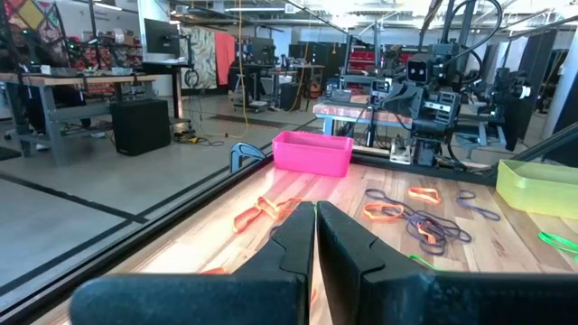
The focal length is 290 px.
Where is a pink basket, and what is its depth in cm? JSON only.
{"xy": [308, 153], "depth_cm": 65.8}
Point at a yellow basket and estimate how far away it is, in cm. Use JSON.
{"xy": [536, 186], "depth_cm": 52.5}
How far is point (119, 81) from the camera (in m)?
3.025
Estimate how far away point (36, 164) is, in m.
2.916
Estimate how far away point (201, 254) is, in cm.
37.7
